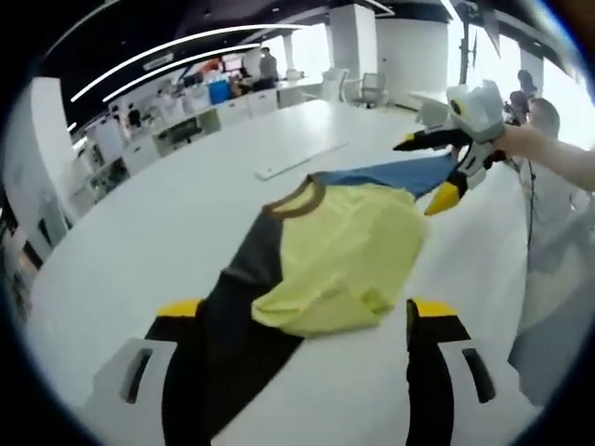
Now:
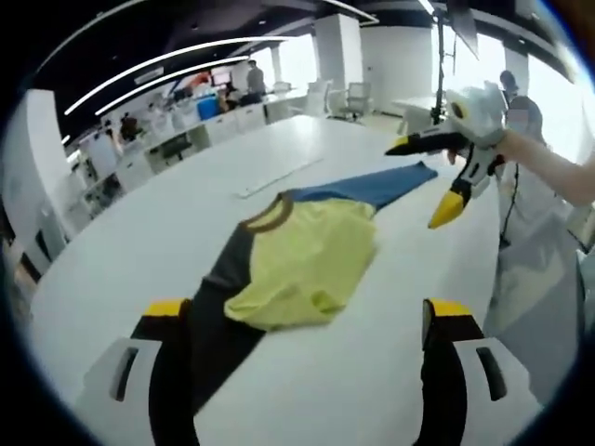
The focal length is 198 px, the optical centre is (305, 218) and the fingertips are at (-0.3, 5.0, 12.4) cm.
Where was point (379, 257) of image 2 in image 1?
[427, 250]
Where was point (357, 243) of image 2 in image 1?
[405, 234]
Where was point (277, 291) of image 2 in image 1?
[317, 290]
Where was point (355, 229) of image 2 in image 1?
[402, 218]
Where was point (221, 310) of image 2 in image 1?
[248, 312]
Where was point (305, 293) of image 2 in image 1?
[353, 291]
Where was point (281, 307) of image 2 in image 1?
[322, 310]
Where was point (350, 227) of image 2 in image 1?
[396, 215]
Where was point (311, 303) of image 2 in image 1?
[361, 303]
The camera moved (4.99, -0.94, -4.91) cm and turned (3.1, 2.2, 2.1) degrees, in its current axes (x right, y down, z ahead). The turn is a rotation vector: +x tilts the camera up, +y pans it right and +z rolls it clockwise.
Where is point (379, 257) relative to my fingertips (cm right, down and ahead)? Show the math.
In image 1: (427, 250)
Lens distortion: too large to triangulate
Depth ≈ 31.0 cm
Right of the camera ≈ 12.5 cm
Down from the camera ≈ 6.6 cm
Offset = (right, down, depth) − fingertips = (12.5, 6.6, 31.0) − (-0.3, 5.0, 12.4) = (12.8, 1.6, 18.6) cm
Between the fingers? no
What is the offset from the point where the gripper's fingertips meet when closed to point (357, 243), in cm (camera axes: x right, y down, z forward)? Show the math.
In image 1: (405, 234)
Lens distortion: too large to triangulate
Depth ≈ 32.6 cm
Right of the camera ≈ 8.8 cm
Down from the camera ≈ 4.3 cm
Offset = (right, down, depth) − fingertips = (8.8, 4.3, 32.6) − (-0.3, 5.0, 12.4) = (9.1, -0.7, 20.2) cm
Between the fingers? no
